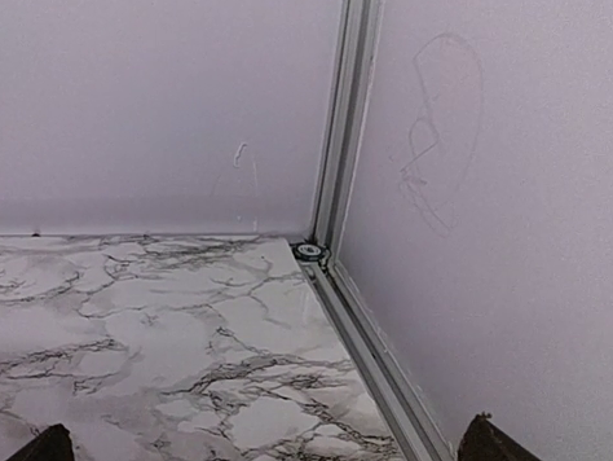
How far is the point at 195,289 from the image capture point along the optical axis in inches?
15.18

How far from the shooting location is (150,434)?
23.8 centimetres

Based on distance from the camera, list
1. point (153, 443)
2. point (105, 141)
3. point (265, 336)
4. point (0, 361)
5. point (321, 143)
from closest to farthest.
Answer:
1. point (153, 443)
2. point (0, 361)
3. point (265, 336)
4. point (105, 141)
5. point (321, 143)

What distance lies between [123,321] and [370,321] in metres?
0.234

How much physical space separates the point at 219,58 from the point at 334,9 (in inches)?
5.43

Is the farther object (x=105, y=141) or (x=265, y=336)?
(x=105, y=141)

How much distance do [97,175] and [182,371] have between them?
0.266 m

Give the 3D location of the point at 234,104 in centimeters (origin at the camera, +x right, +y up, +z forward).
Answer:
(-7.6, 13.6, 46.4)

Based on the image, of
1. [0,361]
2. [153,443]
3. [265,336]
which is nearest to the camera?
[153,443]

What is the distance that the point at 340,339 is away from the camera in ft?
1.175

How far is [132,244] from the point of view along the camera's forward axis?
43.9 centimetres

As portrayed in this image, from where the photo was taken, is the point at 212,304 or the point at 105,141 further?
the point at 105,141

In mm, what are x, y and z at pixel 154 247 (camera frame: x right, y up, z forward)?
(-155, -18, 439)

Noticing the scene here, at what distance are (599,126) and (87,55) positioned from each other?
0.443 metres

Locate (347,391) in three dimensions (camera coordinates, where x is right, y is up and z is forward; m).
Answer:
(0.030, -0.113, 0.300)

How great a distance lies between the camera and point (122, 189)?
1.531 ft

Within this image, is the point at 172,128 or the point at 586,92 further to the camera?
the point at 172,128

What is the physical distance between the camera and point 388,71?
0.425 m

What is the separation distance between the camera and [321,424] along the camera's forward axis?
0.888 ft

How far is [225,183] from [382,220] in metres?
0.182

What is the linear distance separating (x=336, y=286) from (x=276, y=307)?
0.102 m

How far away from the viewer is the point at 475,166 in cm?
30.9

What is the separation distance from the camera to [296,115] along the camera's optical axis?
491 mm
